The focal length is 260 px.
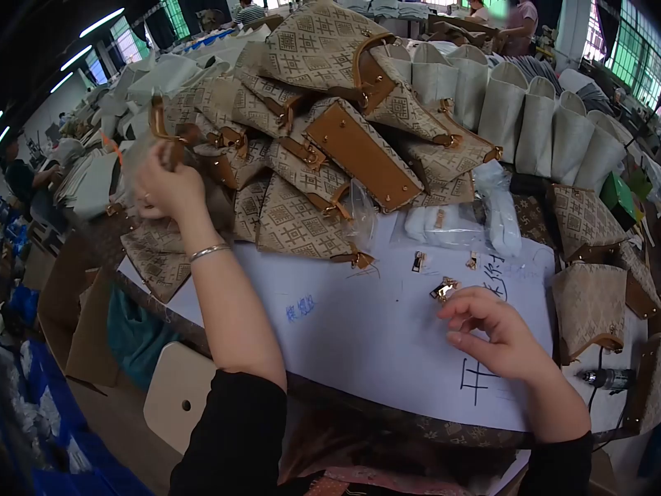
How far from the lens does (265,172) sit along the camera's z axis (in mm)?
431

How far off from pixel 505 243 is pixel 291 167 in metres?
0.366

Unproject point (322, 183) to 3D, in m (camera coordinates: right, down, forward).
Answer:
(-0.011, -0.093, 0.357)

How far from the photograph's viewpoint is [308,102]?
0.323m

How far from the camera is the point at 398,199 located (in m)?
0.388

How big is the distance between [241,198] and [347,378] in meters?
0.320

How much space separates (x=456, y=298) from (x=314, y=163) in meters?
0.261

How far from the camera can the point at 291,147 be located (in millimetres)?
337

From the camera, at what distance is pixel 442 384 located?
0.950 feet

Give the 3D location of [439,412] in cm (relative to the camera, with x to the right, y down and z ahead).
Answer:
(14.9, 22.3, 26.9)

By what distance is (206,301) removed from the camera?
27.1 cm

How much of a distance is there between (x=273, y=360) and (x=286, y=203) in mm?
218

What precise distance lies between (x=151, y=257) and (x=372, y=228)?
411 millimetres

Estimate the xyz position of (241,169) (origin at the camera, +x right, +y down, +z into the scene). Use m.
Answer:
(-0.143, -0.126, 0.376)

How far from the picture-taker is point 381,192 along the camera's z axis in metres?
0.379

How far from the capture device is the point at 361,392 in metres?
0.300

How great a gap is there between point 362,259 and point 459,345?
8.35 inches

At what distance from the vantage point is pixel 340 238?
1.281 feet
